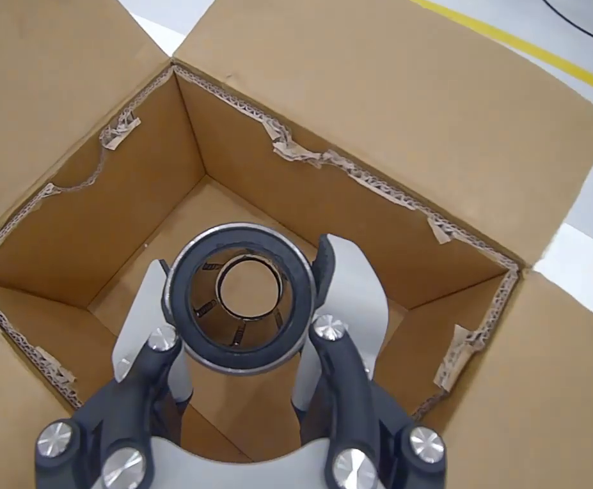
Operator: Give me the range from the camera to the metal cylinder @ (178, 300).
Robot: 9.3 cm
Operator: Does the open cardboard box @ (367, 238) lie farther from the camera than the spot at (52, 337)? Answer yes or no.
Robot: yes
Operator: Given the spot at (174, 386) and the spot at (570, 191), return the one closer to the camera.
Robot: the spot at (174, 386)
Operator: What depth does the camera see the spot at (213, 96) at?
Robot: 24.2 cm
